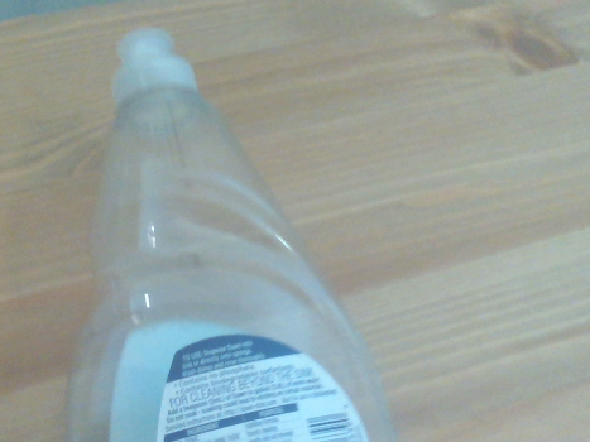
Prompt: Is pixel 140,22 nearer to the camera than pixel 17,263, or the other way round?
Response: The closer one is pixel 17,263.

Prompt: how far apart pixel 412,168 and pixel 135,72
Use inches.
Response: It's about 5.2 inches.

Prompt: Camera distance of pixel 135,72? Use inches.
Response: 13.6 inches.

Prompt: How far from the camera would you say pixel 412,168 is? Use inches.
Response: Depth: 13.7 inches.

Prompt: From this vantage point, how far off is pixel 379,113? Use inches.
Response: The camera is 14.2 inches from pixel 379,113.

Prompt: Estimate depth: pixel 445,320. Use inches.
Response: 12.4 inches, roughly.

